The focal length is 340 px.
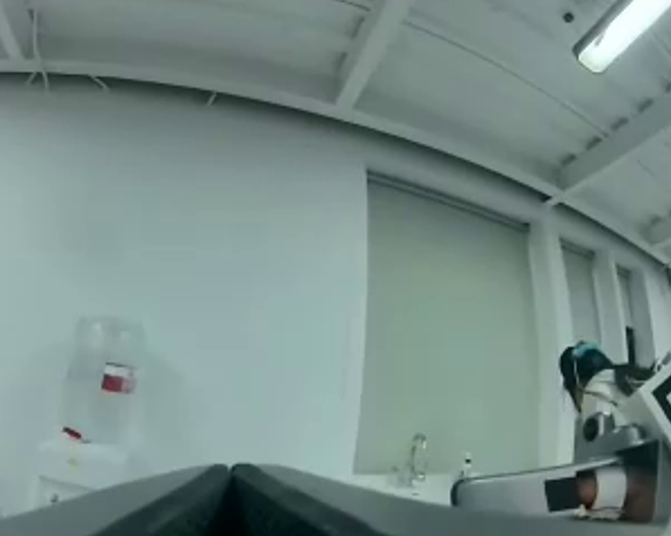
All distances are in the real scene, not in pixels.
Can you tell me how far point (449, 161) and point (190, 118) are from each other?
180.3cm

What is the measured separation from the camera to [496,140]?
246.0 cm

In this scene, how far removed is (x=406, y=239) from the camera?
226.2 cm

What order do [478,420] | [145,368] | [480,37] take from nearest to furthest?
1. [145,368]
2. [480,37]
3. [478,420]

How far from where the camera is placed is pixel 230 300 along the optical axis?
147.7 cm

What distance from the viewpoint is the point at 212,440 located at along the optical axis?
123.6cm

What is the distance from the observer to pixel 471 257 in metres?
2.482

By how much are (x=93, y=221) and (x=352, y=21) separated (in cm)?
168.1

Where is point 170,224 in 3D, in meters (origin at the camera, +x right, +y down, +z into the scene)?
(-0.775, -0.223, 1.485)

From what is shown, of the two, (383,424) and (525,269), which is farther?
(525,269)

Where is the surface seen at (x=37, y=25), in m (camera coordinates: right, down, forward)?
(-1.598, -1.506, 1.258)

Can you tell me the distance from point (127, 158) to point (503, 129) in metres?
2.428

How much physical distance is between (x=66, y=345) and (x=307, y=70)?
1985mm

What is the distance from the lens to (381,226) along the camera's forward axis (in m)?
2.215

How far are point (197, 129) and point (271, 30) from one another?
687mm

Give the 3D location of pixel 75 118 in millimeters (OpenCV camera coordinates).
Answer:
(-1404, -904, 1476)

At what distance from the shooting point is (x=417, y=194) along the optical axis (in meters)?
2.476

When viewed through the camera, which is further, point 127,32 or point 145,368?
point 127,32

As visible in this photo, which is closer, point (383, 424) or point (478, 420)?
point (383, 424)

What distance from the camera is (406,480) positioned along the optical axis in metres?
1.457

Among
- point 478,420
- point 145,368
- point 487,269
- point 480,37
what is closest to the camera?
point 145,368

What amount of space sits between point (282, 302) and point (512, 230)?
7.135 ft

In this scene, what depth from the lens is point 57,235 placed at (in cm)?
123.8
